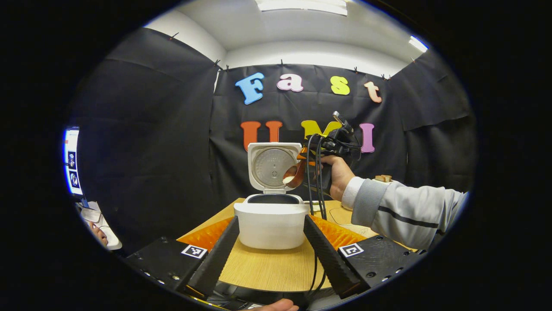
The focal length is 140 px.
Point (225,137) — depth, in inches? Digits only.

40.6

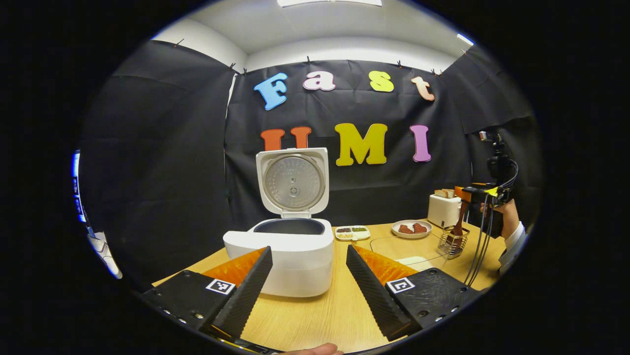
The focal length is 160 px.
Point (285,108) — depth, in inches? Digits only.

36.4

